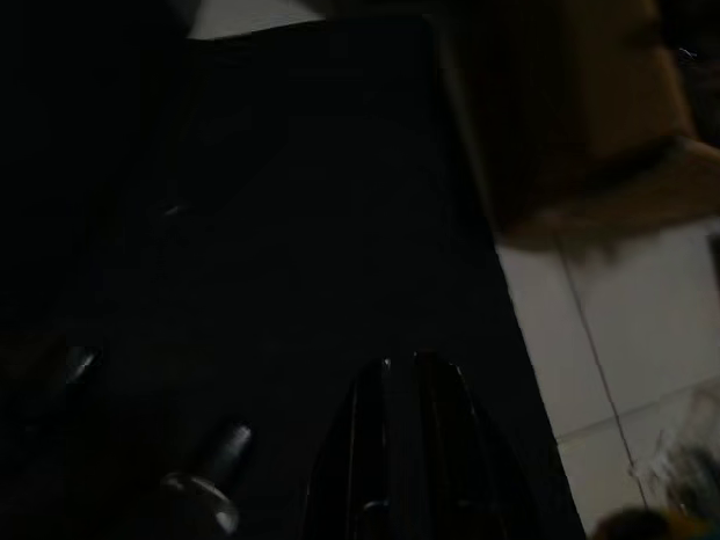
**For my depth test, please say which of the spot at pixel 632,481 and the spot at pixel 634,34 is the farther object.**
The spot at pixel 632,481.

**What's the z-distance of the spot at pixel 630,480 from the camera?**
73.2 centimeters.

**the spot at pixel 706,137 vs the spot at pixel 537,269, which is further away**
The spot at pixel 537,269.

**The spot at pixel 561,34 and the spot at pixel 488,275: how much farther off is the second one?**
23.7 centimeters.

